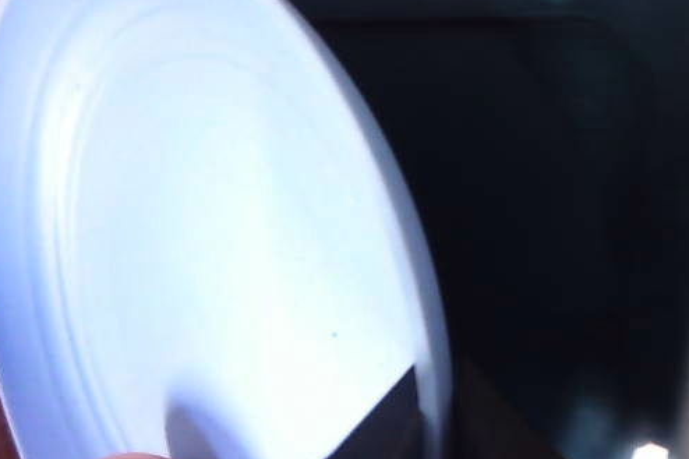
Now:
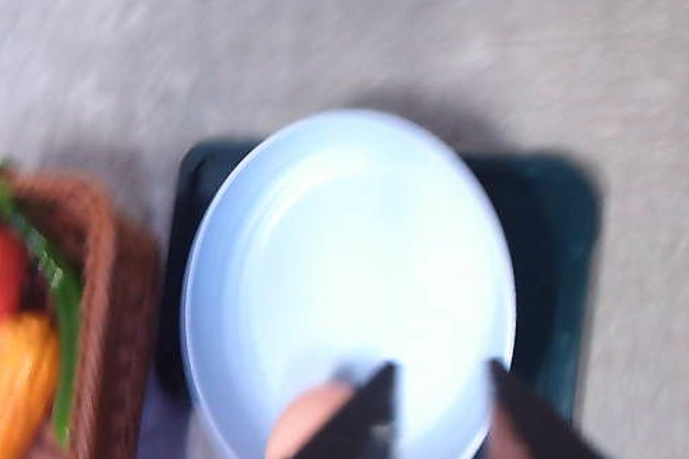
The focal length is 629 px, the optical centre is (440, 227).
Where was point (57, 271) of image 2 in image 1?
out of view
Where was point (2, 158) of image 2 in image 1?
out of view
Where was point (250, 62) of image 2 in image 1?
out of view
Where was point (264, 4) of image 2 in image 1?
out of view
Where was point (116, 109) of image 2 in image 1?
out of view
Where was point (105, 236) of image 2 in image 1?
out of view
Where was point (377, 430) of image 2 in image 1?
on the gripper
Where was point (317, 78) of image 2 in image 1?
out of view
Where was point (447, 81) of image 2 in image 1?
out of view
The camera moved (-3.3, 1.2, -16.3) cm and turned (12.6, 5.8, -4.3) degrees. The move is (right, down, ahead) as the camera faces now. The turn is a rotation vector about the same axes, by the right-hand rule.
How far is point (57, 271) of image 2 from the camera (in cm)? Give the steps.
In image 1: out of view, so can't triangulate
Depth by eye ≈ 39.9 cm
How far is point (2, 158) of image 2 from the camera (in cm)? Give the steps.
In image 1: out of view, so can't triangulate
Depth by eye ≈ 50.7 cm
